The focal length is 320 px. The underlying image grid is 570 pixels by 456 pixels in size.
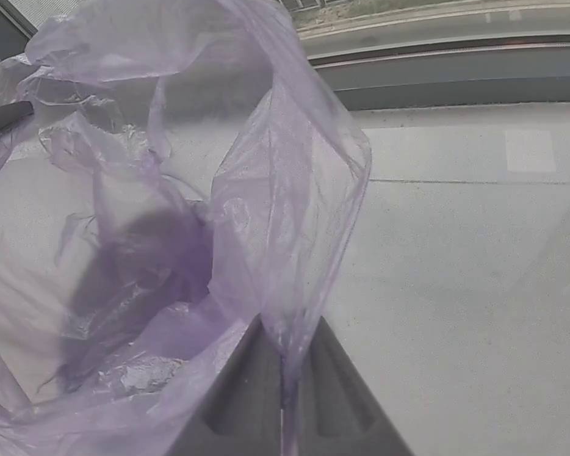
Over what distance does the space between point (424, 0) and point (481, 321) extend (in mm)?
425

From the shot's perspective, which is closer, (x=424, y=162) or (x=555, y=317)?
(x=555, y=317)

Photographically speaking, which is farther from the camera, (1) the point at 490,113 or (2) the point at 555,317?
(1) the point at 490,113

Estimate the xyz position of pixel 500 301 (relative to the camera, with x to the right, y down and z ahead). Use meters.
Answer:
(0.243, 0.095, 0.326)

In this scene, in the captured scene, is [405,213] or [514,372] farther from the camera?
[405,213]

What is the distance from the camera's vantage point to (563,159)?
329mm

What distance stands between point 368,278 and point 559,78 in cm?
38.5

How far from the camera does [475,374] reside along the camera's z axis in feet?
1.026

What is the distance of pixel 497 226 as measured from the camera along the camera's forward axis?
354mm

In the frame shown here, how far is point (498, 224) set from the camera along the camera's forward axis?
353 mm

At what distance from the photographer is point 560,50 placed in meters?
0.314

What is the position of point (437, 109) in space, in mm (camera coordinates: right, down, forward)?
(244, -179, 447)

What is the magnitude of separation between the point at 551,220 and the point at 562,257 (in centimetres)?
4.8

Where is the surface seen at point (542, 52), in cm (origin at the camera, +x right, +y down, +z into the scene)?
(38.0, -23.2, 33.0)

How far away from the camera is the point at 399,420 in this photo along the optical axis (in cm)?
33.1

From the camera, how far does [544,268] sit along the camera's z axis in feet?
1.016

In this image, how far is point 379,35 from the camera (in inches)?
16.86

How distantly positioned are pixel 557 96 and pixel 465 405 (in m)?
0.425

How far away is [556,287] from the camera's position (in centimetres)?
29.7

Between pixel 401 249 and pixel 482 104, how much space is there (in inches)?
10.17

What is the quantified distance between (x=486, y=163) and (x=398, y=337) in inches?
10.08
